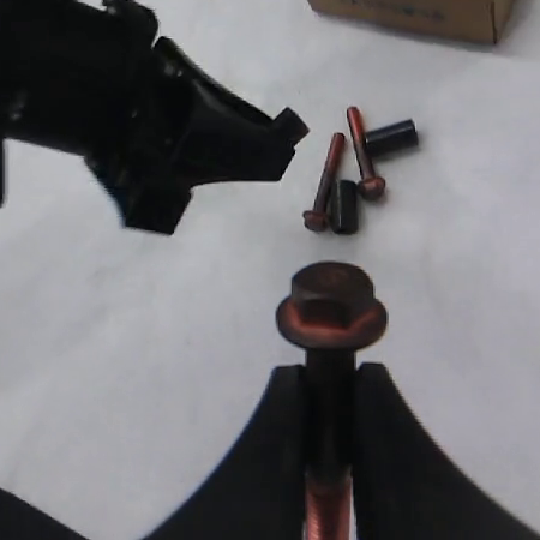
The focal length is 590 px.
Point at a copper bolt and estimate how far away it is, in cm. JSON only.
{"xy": [316, 219], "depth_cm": 38.5}
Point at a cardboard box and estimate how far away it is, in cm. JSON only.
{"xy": [460, 0], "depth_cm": 36.7}
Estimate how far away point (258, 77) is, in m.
0.45
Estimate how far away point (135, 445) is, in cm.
38.7
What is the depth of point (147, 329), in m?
0.41
